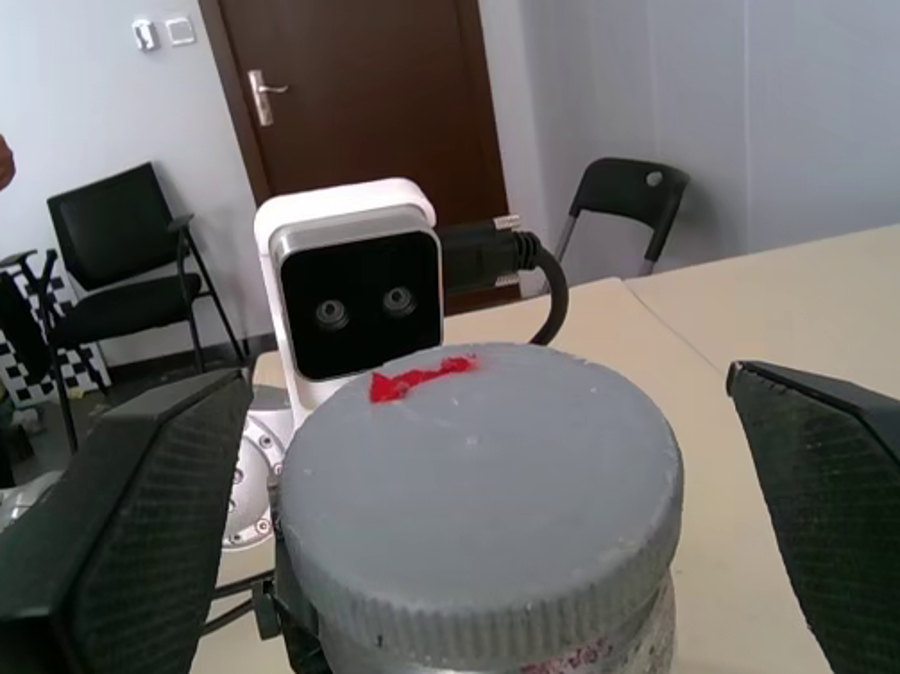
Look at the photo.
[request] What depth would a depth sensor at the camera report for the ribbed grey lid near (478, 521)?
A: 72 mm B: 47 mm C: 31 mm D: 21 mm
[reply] A
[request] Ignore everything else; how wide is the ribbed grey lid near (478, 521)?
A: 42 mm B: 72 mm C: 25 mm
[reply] A
